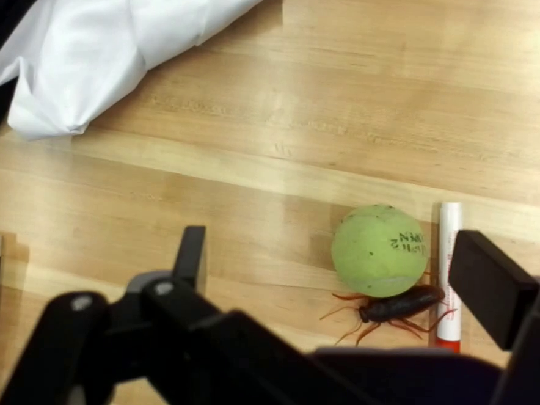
Estimate the distance that separates the point at 317,51 and the point at 66,350.
[A] 31 centimetres
[B] 22 centimetres
[A] 31 centimetres
Estimate the extra distance from the camera to the green tennis ball at pixel 379,250 compared with the point at 482,383.
[A] 20 centimetres
[B] 12 centimetres
[C] 34 centimetres
[D] 58 centimetres
[A] 20 centimetres
How far is the point at 157,109 from where the picture was taken?
[A] 8 centimetres
[B] 37 centimetres
[C] 18 centimetres
[D] 78 centimetres
[B] 37 centimetres
How far does the green tennis ball at pixel 379,250 sit from the point at 157,109?
[A] 46 centimetres
[B] 21 centimetres
[B] 21 centimetres
Report the point-to-point distance between the point at 261,244 and the point at 482,383.
[A] 15 centimetres
[B] 8 centimetres
[C] 53 centimetres
[D] 28 centimetres
[D] 28 centimetres
I'd like the distance from the camera to the point at 476,31.
[A] 72 centimetres
[B] 33 centimetres
[B] 33 centimetres
Straight-line distance, the point at 15,157 to the point at 476,31?
[A] 39 centimetres
[B] 71 centimetres
[C] 22 centimetres
[A] 39 centimetres
The point at 66,350 — depth?
[A] 9 centimetres
[B] 4 centimetres
[A] 9 centimetres
